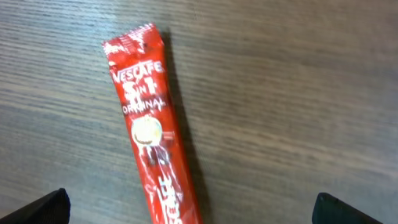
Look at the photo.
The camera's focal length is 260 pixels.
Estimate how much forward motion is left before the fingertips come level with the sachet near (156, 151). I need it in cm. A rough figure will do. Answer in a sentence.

Depth-wise, along the approach, the sachet near (156, 151) lies in front of the fingers by 4 cm.

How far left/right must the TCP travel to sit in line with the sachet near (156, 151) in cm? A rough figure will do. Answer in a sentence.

With respect to the gripper tips, the lateral displacement of the sachet near (156, 151) is 2 cm to the left.

